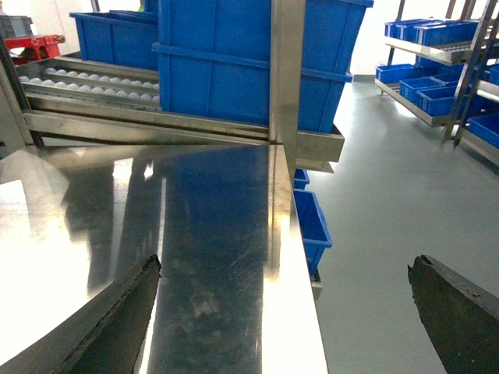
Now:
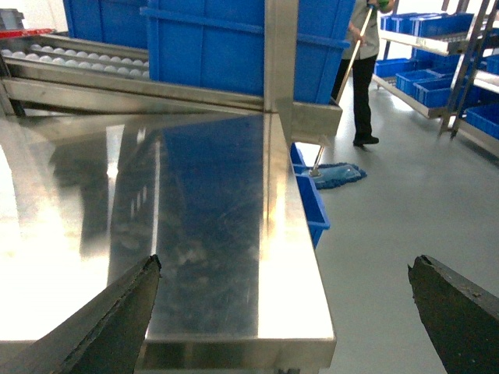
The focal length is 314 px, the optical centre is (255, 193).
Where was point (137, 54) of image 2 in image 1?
[147, 76]
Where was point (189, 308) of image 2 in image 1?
[205, 364]
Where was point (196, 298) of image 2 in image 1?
[210, 352]
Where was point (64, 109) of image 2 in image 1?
[80, 138]
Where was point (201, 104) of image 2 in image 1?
[209, 133]
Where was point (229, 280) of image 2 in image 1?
[239, 334]
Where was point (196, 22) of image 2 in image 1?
[205, 58]
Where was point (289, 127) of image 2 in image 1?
[293, 157]
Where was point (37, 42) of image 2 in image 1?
[51, 65]
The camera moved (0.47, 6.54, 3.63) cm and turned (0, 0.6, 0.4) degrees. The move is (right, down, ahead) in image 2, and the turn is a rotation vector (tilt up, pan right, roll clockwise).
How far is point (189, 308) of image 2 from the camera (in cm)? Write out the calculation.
In image 1: (205, 364)
Lens distortion: small
Corrected for the turn = (205, 364) rotated by (0, -0.6, -0.4) degrees = (203, 365)
Shift in y = 365 - 308 = 57 px
Pixels from centre = 365 - 193 = 172 px
Depth = (focal length * move down - pixels from centre * move ahead) / shift = (314 * 6.54 - 172 * 3.63) / 57 = (2053.56 - 624.36) / 57 = 1429.2 / 57 = 25.1 cm
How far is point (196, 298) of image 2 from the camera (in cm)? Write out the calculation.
In image 1: (210, 352)
Lens distortion: small
Corrected for the turn = (210, 352) rotated by (0, -0.6, -0.4) degrees = (208, 353)
Shift in y = 353 - 298 = 55 px
Pixels from centre = 353 - 193 = 160 px
Depth = (focal length * move down - pixels from centre * move ahead) / shift = (314 * 6.54 - 160 * 3.63) / 55 = (2053.56 - 580.8) / 55 = 1472.76 / 55 = 26.8 cm
